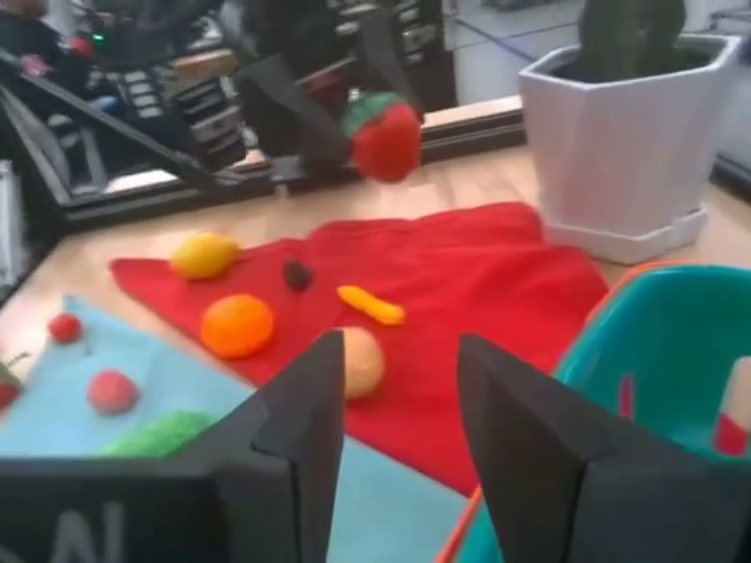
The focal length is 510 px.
The red berry at (113, 393) is roughly 0.033 m across.
The red berry at (113, 393) sits 0.351 m from the camera.
